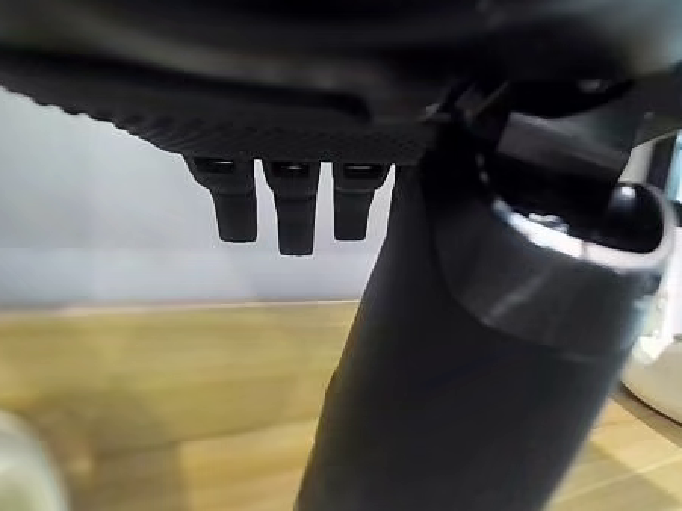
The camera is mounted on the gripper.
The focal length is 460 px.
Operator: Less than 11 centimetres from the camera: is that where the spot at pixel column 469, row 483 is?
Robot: Yes
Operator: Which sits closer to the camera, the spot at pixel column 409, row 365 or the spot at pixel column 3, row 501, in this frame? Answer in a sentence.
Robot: The closer one is the spot at pixel column 409, row 365.
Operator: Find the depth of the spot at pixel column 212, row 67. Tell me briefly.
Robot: Around 5.1 centimetres.
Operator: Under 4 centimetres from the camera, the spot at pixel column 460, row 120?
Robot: No
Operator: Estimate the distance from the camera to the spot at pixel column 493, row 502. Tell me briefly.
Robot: About 6.8 centimetres from the camera.
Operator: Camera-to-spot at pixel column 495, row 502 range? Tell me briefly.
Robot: Approximately 6.8 centimetres.
